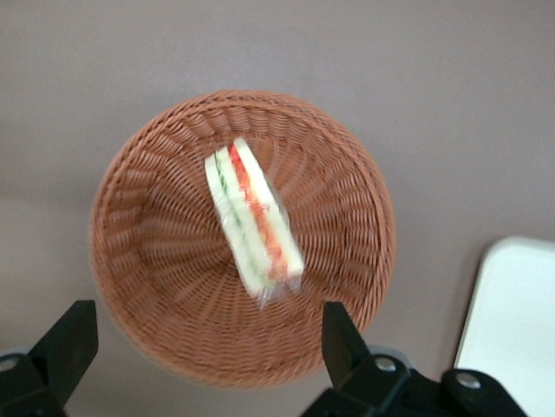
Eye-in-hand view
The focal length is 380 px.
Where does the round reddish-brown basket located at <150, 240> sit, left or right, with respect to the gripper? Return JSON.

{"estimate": "left"}

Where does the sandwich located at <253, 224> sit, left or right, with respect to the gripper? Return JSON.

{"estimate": "right"}

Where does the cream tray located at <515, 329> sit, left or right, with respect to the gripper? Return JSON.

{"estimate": "right"}

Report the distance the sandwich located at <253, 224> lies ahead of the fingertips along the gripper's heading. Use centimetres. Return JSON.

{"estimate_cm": 15.5}

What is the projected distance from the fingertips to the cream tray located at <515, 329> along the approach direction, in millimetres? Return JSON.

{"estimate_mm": 243}

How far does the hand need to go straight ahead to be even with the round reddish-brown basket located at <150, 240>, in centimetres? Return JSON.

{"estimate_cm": 24.4}

